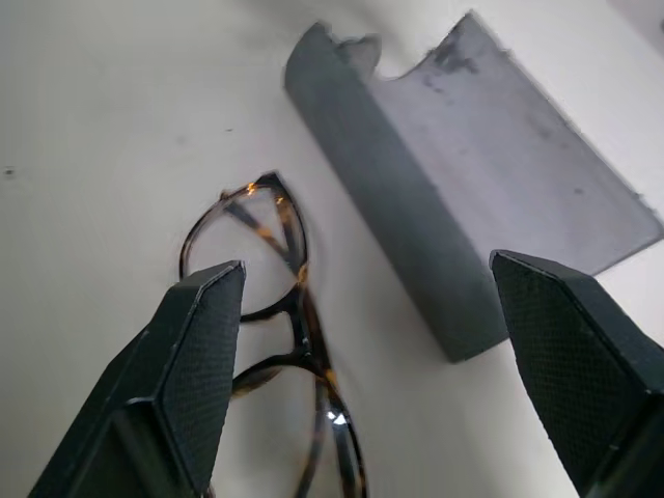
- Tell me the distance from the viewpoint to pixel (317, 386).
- 135 mm.
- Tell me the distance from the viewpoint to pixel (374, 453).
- 129 mm.
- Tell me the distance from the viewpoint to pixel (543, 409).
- 79 mm.
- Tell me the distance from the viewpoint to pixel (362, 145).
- 165 mm.
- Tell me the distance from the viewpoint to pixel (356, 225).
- 177 mm.
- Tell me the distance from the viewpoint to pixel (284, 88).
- 193 mm.
